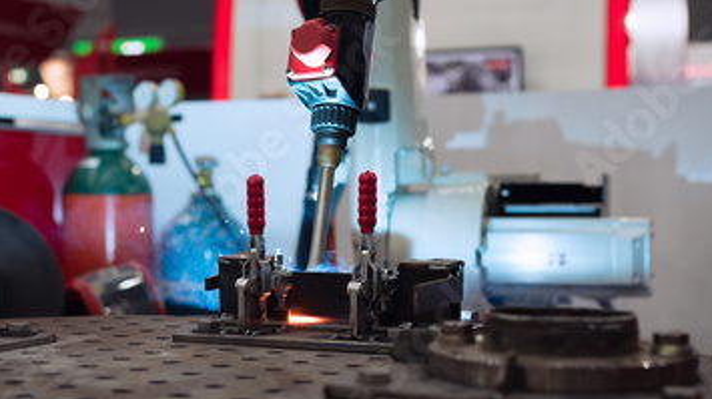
In this image, the depth of the cast metal part seen at <564, 353> is roughly 1.32 m.
Looking through the camera, the welding torch seen at <339, 43> is about 1.69 m away.
Taking its longest dimension, the cast metal part seen at <564, 353> measures about 0.24 m.
The actual distance between the welding torch seen at <339, 43> and the cast metal part seen at <564, 353> is close to 0.52 m.
